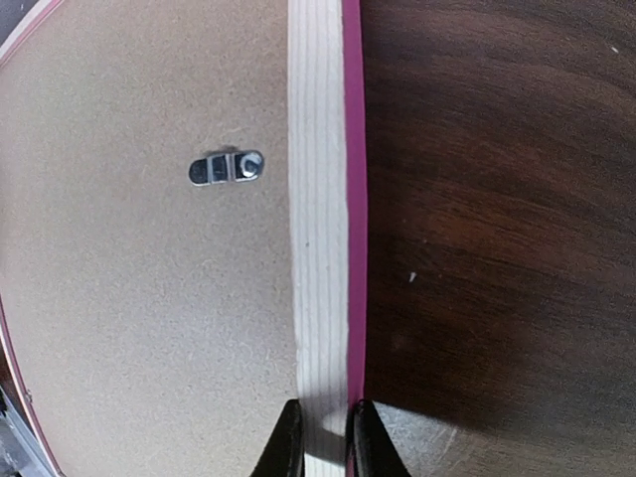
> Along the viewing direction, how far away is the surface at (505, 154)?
~77 mm
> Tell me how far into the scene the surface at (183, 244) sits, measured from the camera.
~116 mm
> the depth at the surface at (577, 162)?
~69 mm
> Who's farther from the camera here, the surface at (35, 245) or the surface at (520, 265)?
the surface at (35, 245)
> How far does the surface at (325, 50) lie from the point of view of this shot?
~78 mm
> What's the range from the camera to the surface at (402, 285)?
~91 mm
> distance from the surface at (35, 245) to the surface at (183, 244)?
~140 mm
